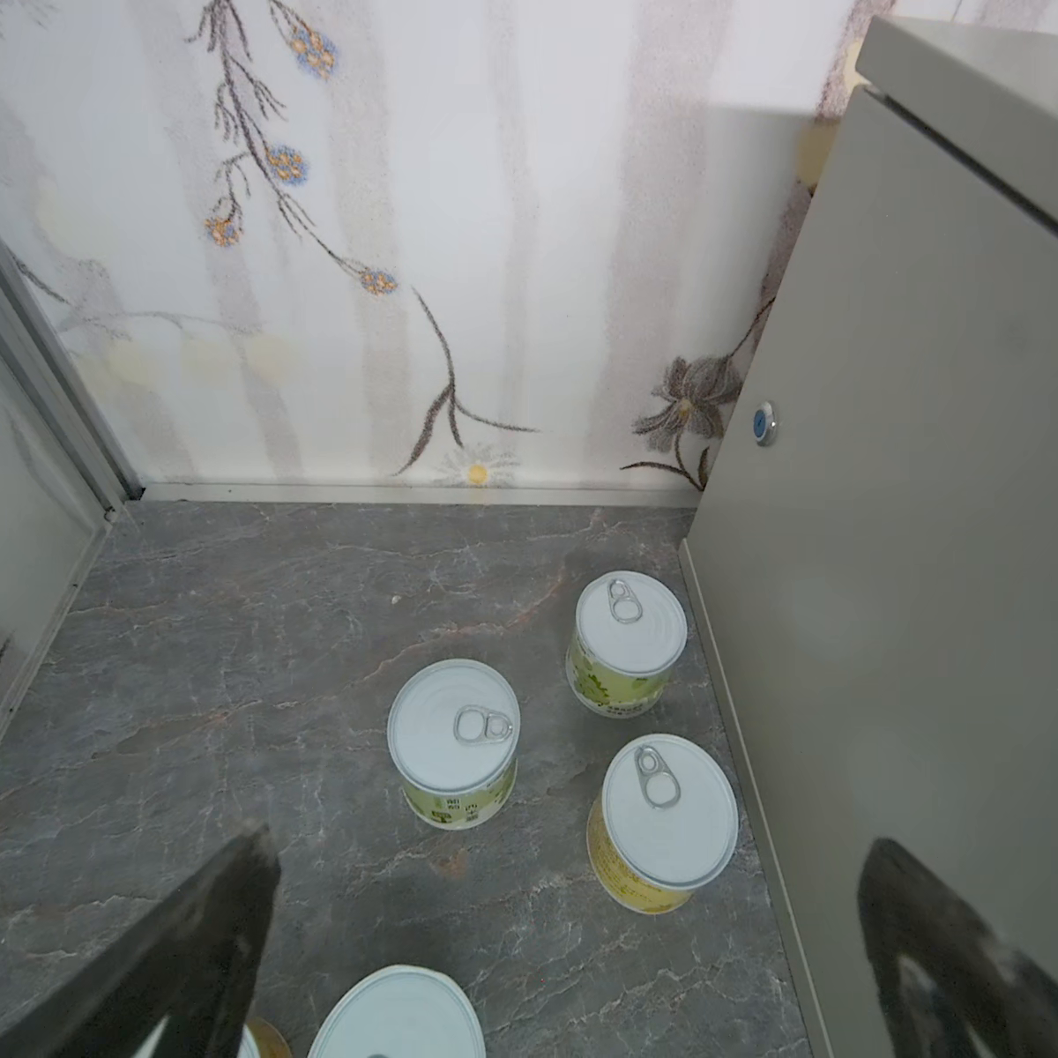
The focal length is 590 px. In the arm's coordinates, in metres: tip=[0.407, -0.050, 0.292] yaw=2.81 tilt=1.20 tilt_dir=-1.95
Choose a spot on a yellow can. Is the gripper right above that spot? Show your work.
Yellow can: pixel (663, 813)
Spot straight below the gripper: (496, 1023)
Offset right in the image ≈ 0.084 m
Offset up in the image ≈ 0.080 m
Image right, in the arm's axes = (cos(yaw), sin(yaw)) = (cos(2.81), sin(2.81)) = (-0.946, 0.326)
Image up, in the arm's axes = (-sin(yaw), cos(yaw)) = (-0.326, -0.946)
Move = offset right · image right + offset up · image up = 0.084 · (-0.946, 0.326) + 0.080 · (-0.326, -0.946) = (-0.106, -0.048) m
New position = tip + move = (0.407, -0.050) + (-0.106, -0.048) = (0.301, -0.098) m
Length of the move = √((-0.106)² + (-0.048)²) = 0.116 m
Lined up (within 0.02 m)? 0.116 ≥ 0.02, so no
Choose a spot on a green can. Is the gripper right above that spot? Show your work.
Green can: pixel (628, 622)
Spot straight below the gripper: (496, 1023)
Offset right in the image ≈ 0.073 m
Offset up in the image ≈ 0.192 m
Image right, in the arm's axes = (cos(yaw), sin(yaw)) = (cos(2.81), sin(2.81)) = (-0.946, 0.326)
Image up, in the arm's axes = (-sin(yaw), cos(yaw)) = (-0.326, -0.946)
Move = offset right · image right + offset up · image up = 0.073 · (-0.946, 0.326) + 0.192 · (-0.326, -0.946) = (-0.132, -0.158) m
New position = tip + move = (0.407, -0.050) + (-0.132, -0.158) = (0.275, -0.208) m
Length of the move = √((-0.132)² + (-0.158)²) = 0.206 m
Lined up (within 0.02 m)? 0.206 ≥ 0.02, so no
